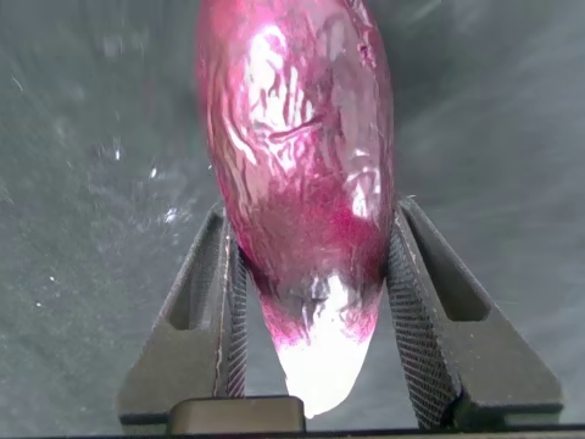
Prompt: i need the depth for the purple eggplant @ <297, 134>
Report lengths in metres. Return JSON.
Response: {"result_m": 0.078}

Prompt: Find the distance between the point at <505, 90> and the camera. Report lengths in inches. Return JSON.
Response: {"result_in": 6.1}

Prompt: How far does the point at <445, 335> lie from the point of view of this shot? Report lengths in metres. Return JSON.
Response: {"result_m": 0.075}

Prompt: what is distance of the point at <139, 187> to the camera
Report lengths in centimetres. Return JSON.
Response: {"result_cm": 14.3}

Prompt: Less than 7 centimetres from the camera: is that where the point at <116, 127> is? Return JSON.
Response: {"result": false}

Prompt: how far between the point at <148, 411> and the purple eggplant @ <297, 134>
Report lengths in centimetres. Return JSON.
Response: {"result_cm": 5.7}

